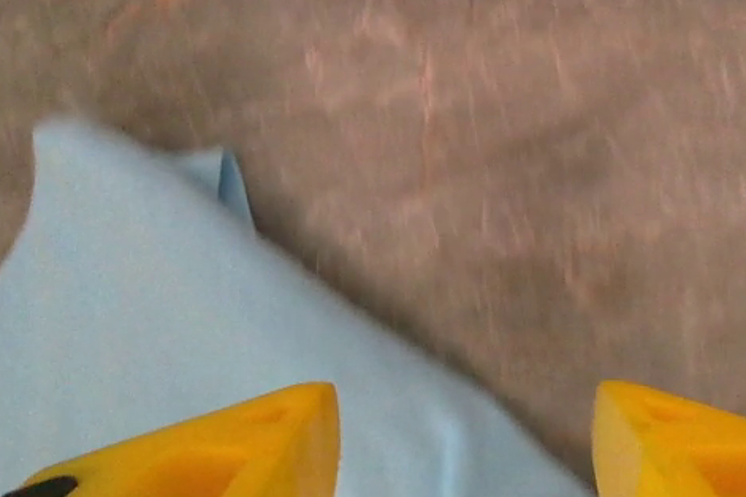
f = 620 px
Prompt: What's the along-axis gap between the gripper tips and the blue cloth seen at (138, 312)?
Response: 7.8 centimeters

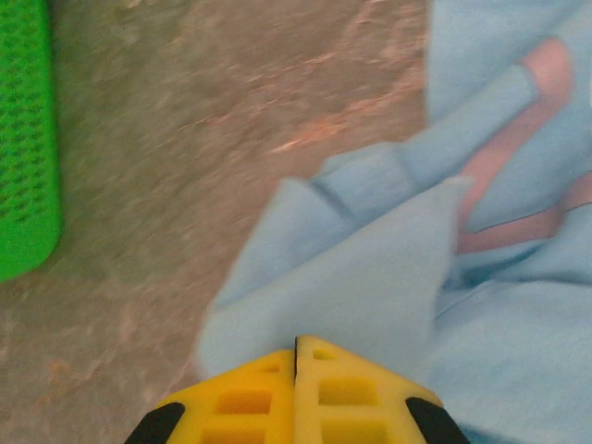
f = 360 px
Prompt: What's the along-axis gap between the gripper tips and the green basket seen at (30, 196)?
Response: 12.9 centimeters

